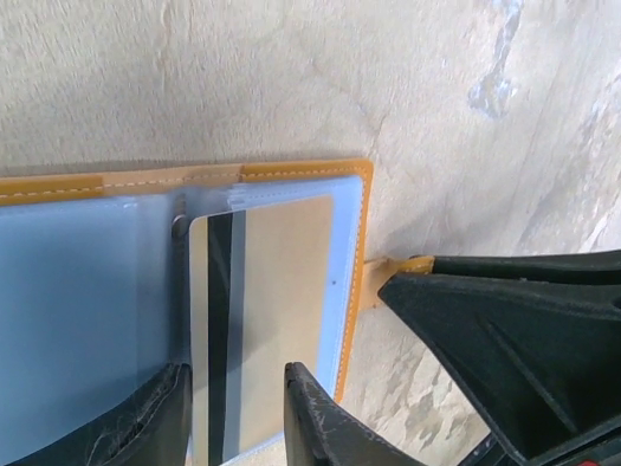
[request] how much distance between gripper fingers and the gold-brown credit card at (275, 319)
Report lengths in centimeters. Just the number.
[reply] 2.8
